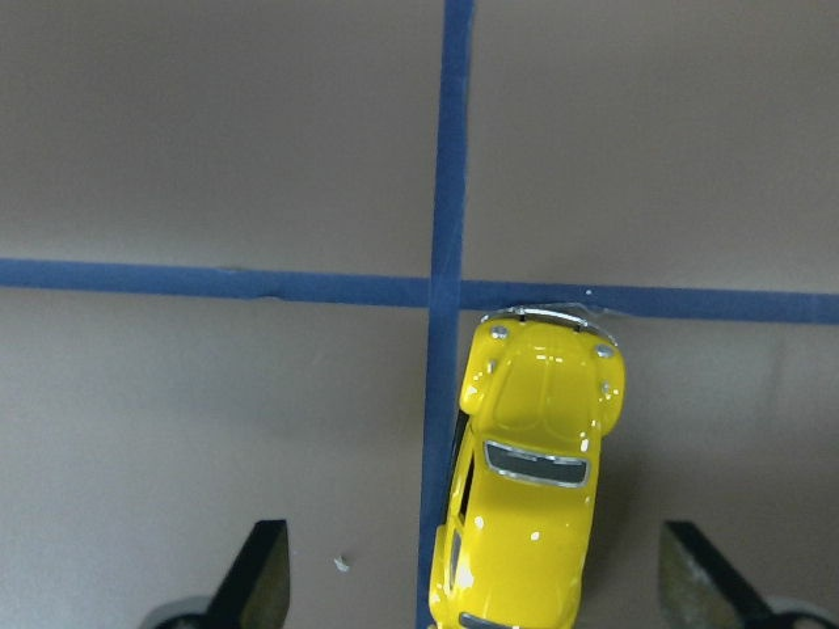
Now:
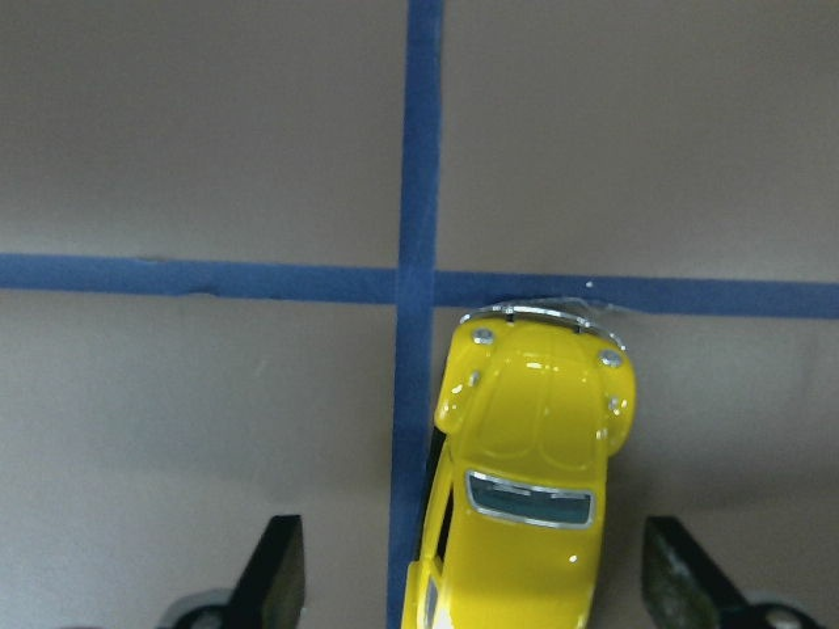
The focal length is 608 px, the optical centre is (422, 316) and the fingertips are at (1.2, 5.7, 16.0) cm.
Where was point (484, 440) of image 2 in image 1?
[499, 417]
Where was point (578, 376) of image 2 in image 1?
[577, 366]
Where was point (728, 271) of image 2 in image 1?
[706, 282]
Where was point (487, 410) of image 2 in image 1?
[501, 392]
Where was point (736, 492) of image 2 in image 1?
[715, 473]
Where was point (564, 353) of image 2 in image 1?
[565, 346]
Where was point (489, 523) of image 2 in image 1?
[502, 481]
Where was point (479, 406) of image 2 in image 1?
[495, 389]
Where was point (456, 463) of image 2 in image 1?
[477, 435]
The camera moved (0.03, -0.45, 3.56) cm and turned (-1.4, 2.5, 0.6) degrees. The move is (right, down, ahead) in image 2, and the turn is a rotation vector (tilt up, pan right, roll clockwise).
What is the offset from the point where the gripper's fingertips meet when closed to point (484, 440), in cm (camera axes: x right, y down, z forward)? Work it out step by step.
Same point in image 1: (499, 417)
Lens distortion: small
Corrected for the turn = (499, 417) rotated by (1.4, -2.5, -0.6) degrees = (473, 401)
Disparity in y = 401 - 440 = -39 px
Pixels from centre = 401 - 316 = 85 px
Depth = (focal length * move down - pixels from centre * move ahead) / disparity = (608 * (-0.45) - 85 * 3.56) / (-39) = (-273.6 - 302.6) / (-39) = -576.2 / (-39) = 14.8 cm
Right of the camera = (x - centre x) * depth / focal length = (484 - 422) * 14.8 / 608 = 1.5 cm
Down from the camera = (y - centre y) * depth / focal length = (440 - 316) * 14.8 / 608 = 3.0 cm
From the fingertips = (right, down, depth) - fingertips = (1.5, 3.0, 14.8) - (1.2, 5.7, 16.0) = (0.3, -2.7, -1.2) cm
Between the fingers? no
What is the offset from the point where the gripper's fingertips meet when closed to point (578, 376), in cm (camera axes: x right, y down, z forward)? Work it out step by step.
Same point in image 1: (577, 366)
Lens distortion: small
Corrected for the turn = (577, 366) rotated by (1.4, -2.5, -0.6) degrees = (549, 349)
Disparity in x = 549 - 578 = -29 px
Pixels from centre = 549 - 422 = 127 px
Depth = (focal length * move right - pixels from centre * move ahead) / disparity = (608 * 0.03 - 127 * 3.56) / (-29) = (18.24 - 452.12) / (-29) = -433.88 / (-29) = 15.0 cm
Right of the camera = (x - centre x) * depth / focal length = (578 - 422) * 15.0 / 608 = 3.8 cm
Down from the camera = (y - centre y) * depth / focal length = (376 - 316) * 15.0 / 608 = 1.5 cm
From the fingertips = (right, down, depth) - fingertips = (3.8, 1.5, 15.0) - (1.2, 5.7, 16.0) = (2.6, -4.2, -1.0) cm
Between the fingers? no
